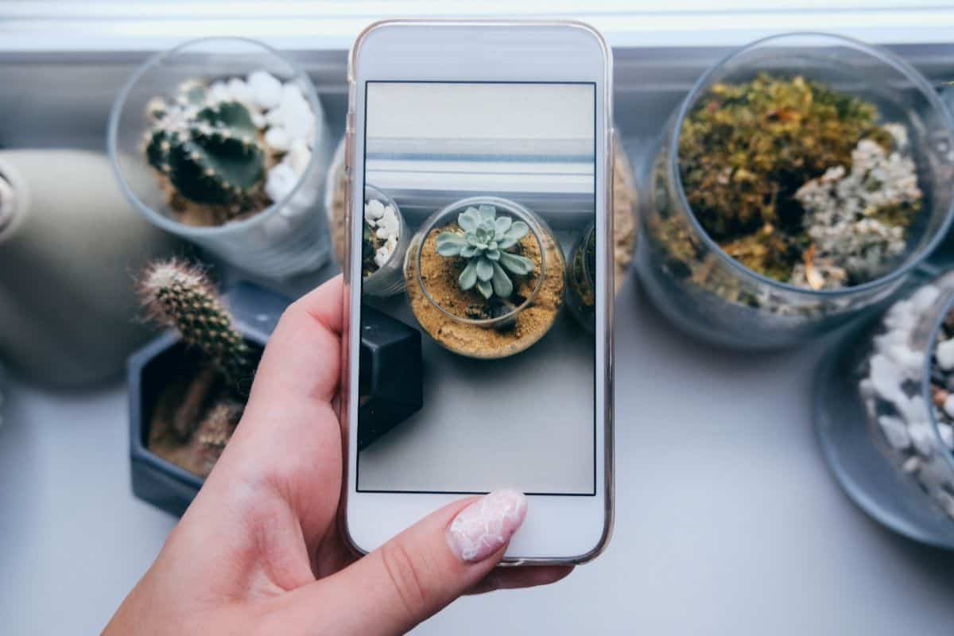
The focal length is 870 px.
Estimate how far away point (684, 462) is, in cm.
26.9
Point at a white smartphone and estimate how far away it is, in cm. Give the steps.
Position in the image: (478, 281)
Edge pixels: (475, 21), (509, 563)
Size in the image = sqrt((509 - 475)**2 + (563 - 21)**2) = 543 px
Actual size ~ 14.0 cm
Depth = focal length * actual size / size in the image = 870 * 14.0 / 543 = 22.4 cm
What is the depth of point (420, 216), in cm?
22.5
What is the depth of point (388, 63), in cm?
22.6
